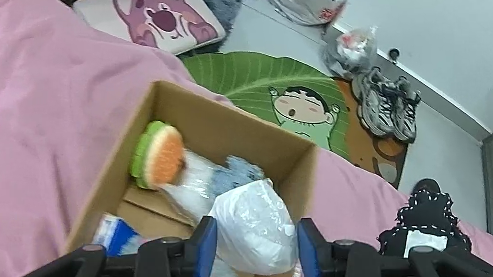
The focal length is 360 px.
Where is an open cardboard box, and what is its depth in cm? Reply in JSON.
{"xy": [214, 114], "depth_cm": 30.7}
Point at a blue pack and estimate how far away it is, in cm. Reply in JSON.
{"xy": [118, 233], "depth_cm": 25.0}
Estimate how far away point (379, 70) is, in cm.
119.9
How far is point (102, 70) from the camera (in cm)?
36.8
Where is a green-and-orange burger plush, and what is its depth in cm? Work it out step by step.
Pixel: (160, 157)
Edge pixels: (146, 188), (171, 126)
Size in the image = sqrt((171 - 146)^2 + (188 - 126)^2) = 67 px
Actual size ≈ 6.1 cm
Depth = focal length * actual size / size in the image = 360 * 6.1 / 67 = 32.8 cm
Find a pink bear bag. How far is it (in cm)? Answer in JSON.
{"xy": [157, 18], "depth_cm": 94.2}
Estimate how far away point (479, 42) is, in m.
1.157
